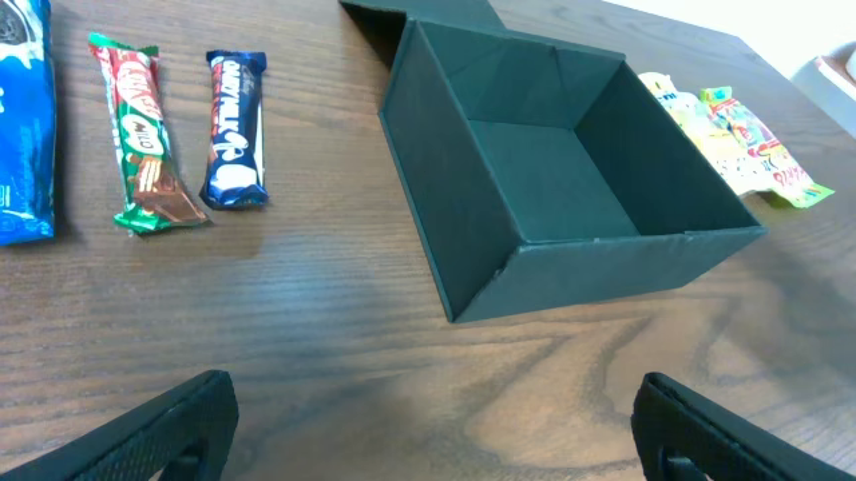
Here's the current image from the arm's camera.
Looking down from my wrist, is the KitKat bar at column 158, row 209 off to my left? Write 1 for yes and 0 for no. 1
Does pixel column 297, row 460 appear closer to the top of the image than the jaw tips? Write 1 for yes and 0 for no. 0
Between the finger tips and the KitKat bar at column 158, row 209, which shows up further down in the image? the finger tips
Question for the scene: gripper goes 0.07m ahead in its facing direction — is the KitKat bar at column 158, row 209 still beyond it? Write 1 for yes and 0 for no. 1
